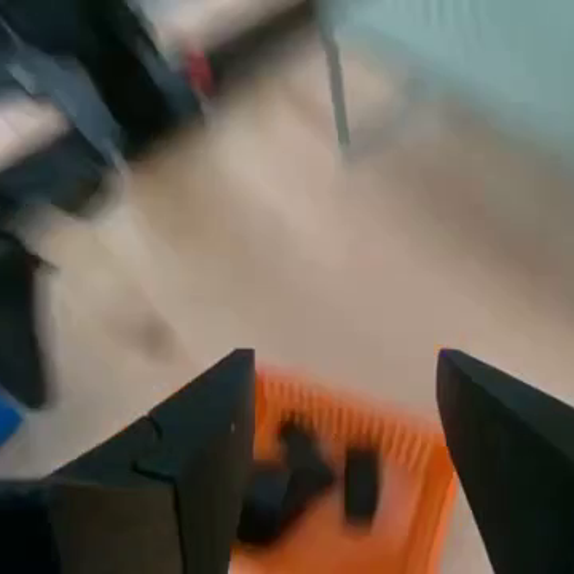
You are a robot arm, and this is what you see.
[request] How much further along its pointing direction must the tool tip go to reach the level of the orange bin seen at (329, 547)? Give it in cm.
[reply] 14.9 centimetres
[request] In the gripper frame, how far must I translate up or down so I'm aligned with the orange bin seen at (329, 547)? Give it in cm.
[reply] Down 21.2 centimetres
